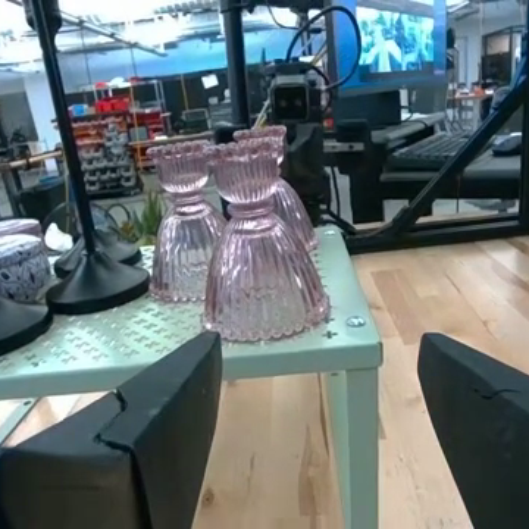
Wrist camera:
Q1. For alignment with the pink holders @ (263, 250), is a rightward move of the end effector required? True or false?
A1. False

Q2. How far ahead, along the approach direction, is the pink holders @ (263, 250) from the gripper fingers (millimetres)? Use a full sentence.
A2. Moving straight along its axis, the tool tip reaches the level of the pink holders @ (263, 250) after 140 millimetres.

